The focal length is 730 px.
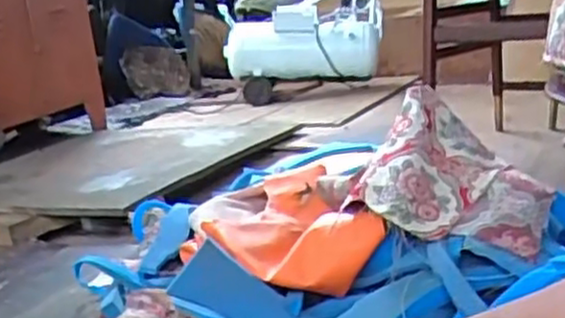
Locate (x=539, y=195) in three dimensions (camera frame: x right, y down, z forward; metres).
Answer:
(0.327, 0.047, 0.969)

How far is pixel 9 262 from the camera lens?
1.546 metres

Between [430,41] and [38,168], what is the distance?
129.1 cm

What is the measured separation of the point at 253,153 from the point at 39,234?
2.076 ft

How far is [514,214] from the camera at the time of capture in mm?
940

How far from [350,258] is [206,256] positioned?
0.660 ft

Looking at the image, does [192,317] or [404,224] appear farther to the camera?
[192,317]

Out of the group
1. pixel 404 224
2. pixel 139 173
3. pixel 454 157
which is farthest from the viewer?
pixel 139 173

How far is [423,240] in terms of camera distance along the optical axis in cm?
93.9

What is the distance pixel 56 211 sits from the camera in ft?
5.617

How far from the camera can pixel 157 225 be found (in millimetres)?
1337

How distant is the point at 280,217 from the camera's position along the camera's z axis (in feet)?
3.964

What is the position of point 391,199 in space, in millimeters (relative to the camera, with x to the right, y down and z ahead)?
(140, 53, 960)

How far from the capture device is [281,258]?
42.39 inches

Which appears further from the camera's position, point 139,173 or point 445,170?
point 139,173

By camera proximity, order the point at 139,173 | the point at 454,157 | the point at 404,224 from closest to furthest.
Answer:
the point at 404,224 < the point at 454,157 < the point at 139,173

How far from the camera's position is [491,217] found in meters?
0.937

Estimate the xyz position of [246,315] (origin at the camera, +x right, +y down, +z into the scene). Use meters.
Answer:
(-0.051, 0.215, 0.997)

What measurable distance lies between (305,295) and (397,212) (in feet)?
0.580

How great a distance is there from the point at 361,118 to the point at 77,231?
110.2cm

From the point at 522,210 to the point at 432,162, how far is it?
0.453ft

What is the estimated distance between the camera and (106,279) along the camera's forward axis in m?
1.217
